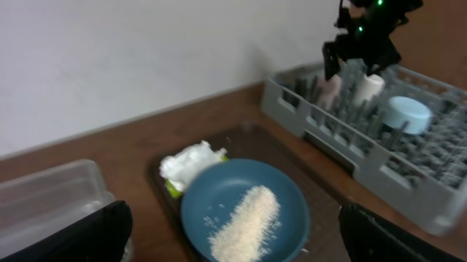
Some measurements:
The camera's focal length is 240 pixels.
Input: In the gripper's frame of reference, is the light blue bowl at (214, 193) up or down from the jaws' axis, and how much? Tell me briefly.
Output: Shift 8.8 inches down.
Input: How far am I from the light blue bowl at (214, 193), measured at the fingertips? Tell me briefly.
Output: It measures 14.0 inches.
